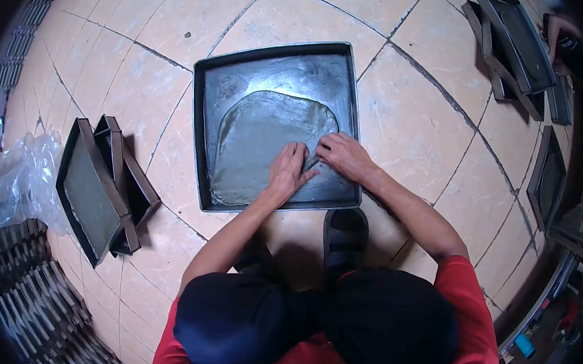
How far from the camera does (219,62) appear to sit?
0.469m

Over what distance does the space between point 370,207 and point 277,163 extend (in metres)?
0.278

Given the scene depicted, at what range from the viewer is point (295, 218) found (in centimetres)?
56.3

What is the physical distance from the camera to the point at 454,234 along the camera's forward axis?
0.298 metres

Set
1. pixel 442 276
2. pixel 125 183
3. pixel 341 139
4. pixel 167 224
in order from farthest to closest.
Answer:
pixel 167 224
pixel 125 183
pixel 341 139
pixel 442 276

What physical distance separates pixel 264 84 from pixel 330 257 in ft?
1.569

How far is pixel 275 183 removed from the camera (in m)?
0.451

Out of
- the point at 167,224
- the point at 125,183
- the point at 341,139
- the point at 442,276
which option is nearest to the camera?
the point at 442,276

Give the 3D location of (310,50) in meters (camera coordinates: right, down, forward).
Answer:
(0.048, -0.343, 0.472)

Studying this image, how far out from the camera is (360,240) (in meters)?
0.516

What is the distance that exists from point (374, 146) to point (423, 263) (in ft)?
1.353

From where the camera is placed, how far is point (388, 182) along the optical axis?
0.402m

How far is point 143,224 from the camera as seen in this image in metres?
0.614

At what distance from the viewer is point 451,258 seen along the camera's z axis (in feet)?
0.852

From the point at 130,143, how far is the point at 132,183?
0.521 feet

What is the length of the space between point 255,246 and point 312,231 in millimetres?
174

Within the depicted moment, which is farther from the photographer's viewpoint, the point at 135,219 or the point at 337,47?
the point at 135,219

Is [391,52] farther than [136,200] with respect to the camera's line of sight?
No

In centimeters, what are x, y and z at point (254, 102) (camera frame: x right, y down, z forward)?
(-9.4, -20.2, 50.7)

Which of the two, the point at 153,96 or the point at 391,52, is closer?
the point at 391,52

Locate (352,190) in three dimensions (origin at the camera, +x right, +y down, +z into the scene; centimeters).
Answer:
(15.9, 2.3, 54.0)

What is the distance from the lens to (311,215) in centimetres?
55.5

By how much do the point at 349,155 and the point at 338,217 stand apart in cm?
17.3
